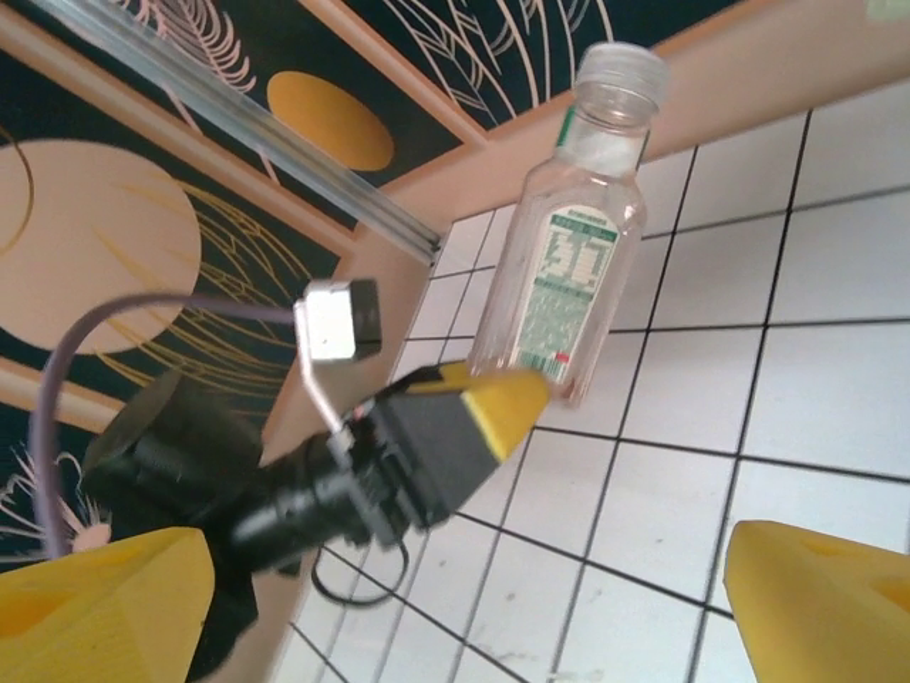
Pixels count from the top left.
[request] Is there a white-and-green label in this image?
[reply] yes
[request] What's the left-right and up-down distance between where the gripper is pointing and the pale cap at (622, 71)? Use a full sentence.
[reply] In its own frame, the gripper should go toward the pale cap at (622, 71) by 6.9 cm to the right and 7.1 cm up.
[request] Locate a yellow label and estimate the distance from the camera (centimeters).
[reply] I'd need a view that shows the yellow label, and this one doesn't.
